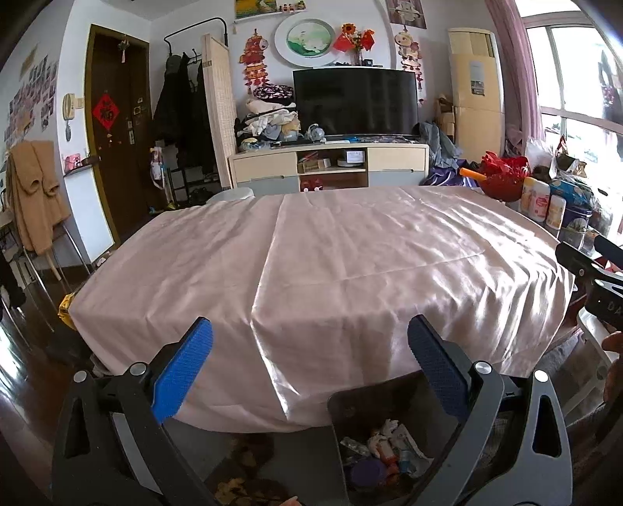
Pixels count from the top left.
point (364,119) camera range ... 1.79 metres
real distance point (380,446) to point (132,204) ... 2.60 metres
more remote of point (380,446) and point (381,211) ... Point (381,211)
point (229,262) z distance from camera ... 0.37 metres
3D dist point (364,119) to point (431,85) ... 0.86 metres
